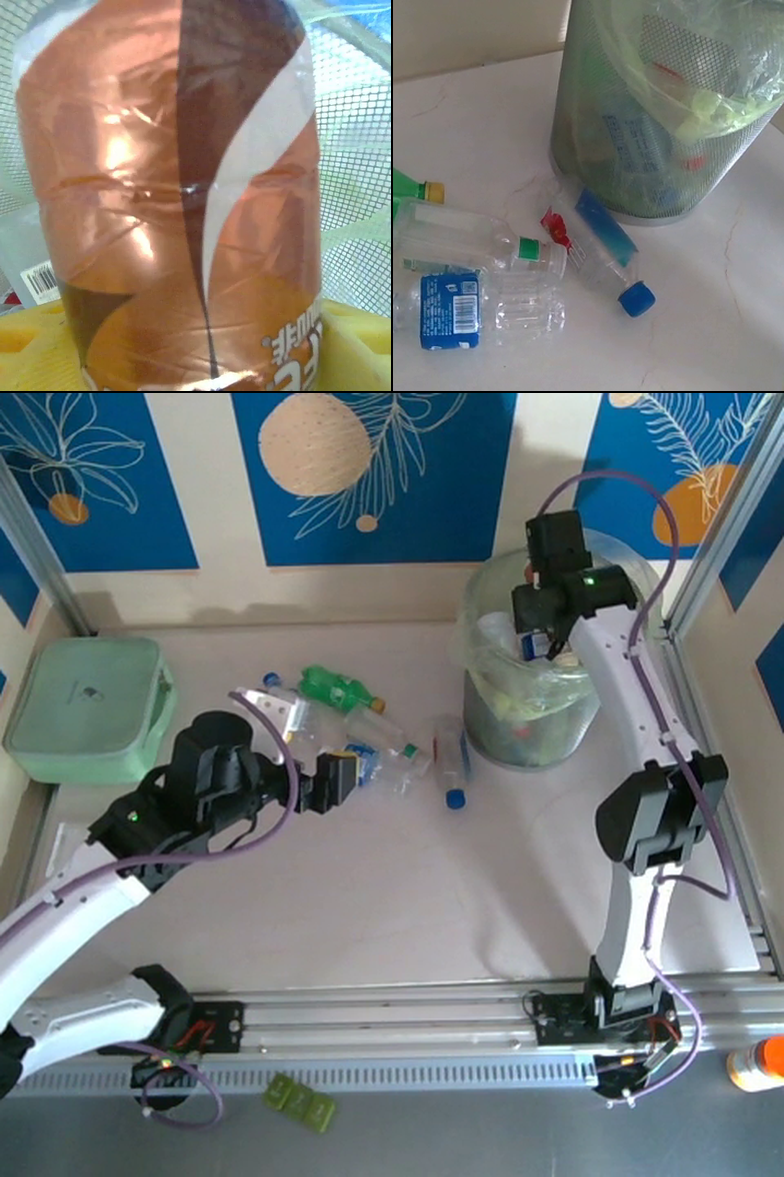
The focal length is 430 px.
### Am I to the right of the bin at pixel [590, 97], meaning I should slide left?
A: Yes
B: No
B: No

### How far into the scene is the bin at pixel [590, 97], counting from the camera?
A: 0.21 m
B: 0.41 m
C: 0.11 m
B: 0.41 m

